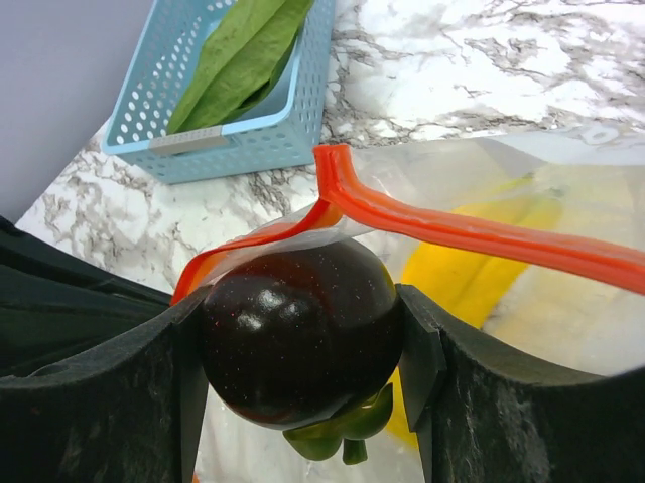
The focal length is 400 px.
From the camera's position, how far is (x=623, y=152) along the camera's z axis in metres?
0.293

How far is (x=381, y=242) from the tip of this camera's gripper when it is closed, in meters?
0.196

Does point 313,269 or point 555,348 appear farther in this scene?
point 555,348

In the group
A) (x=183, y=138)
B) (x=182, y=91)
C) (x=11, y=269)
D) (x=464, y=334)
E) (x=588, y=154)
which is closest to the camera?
(x=464, y=334)

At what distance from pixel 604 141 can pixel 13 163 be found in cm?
68.0

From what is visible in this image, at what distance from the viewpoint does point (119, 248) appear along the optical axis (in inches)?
17.55

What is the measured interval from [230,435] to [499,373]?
301 mm

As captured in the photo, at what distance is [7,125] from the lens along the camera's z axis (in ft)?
1.670

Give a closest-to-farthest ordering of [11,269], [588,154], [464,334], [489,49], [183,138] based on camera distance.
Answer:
[464,334]
[11,269]
[588,154]
[183,138]
[489,49]

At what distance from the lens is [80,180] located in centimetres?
52.3

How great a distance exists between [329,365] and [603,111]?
33.6 cm

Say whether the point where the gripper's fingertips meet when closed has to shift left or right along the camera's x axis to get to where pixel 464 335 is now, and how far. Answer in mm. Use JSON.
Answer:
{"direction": "right", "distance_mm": 39}

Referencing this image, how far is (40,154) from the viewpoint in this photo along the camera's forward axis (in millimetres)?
551

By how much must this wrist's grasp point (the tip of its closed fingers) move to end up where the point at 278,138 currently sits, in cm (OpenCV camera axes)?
(-3.3, -11.0, 19.7)

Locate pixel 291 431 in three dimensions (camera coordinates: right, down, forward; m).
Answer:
(-0.011, 0.061, 0.128)

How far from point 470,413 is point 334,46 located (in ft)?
1.505

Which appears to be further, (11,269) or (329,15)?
(329,15)

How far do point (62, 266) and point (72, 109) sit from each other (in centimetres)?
52.7

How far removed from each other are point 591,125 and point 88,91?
2.001 feet

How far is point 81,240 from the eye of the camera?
0.474 meters

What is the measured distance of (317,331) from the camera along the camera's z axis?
4.05 inches

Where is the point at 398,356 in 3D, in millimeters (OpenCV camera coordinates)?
(23, 35, 121)

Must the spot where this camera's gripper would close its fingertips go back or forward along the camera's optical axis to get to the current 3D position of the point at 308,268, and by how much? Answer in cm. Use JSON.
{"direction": "back", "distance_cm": 3.7}

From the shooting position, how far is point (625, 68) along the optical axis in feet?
1.054

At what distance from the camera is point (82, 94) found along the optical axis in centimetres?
55.0

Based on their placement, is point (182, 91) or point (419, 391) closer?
point (419, 391)

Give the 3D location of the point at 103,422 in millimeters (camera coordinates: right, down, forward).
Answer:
(-37, 30, 66)
